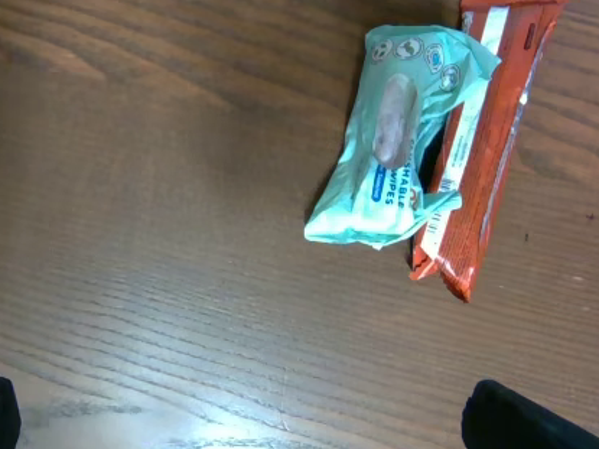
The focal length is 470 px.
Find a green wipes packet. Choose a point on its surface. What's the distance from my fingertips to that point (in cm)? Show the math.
Where the fingertips would meet: at (232, 406), depth ~ 9.5 cm
Green wipes packet: at (427, 67), depth ~ 22.3 cm
Ahead = object depth - fingertip depth = 22.3 - 9.5 = 12.8 cm
Right of the fingertips ~ 9.2 cm
Down from the fingertips ~ -11.7 cm
Distance = sqrt(ahead**2 + right**2 + down**2) = sqrt(12.8**2 + 9.2**2 + (-11.7)**2) = 19.6 cm
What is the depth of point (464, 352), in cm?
27.3
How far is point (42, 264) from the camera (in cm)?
27.2
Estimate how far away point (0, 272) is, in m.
0.272
